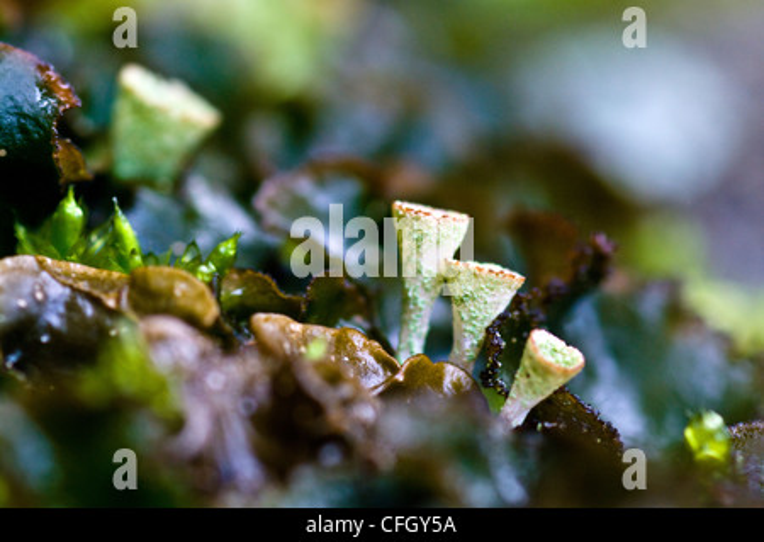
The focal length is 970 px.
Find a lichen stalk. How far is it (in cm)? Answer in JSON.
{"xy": [540, 374], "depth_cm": 6.8}
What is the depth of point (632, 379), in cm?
9.0
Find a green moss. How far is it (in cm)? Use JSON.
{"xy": [708, 439], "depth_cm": 7.2}
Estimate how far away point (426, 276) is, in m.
0.08
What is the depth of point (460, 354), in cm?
7.9
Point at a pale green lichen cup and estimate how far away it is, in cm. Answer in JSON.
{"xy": [423, 265], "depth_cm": 7.7}
